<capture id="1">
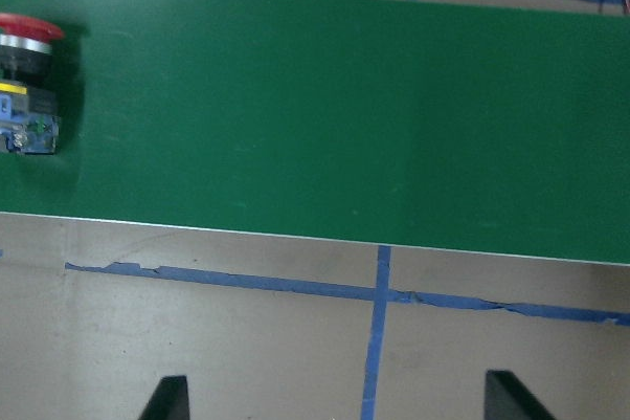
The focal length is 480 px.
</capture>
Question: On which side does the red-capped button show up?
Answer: left

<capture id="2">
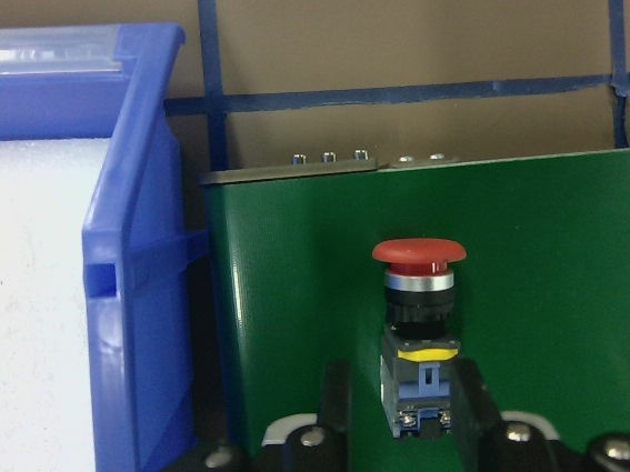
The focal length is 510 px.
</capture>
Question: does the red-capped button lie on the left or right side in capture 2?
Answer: right

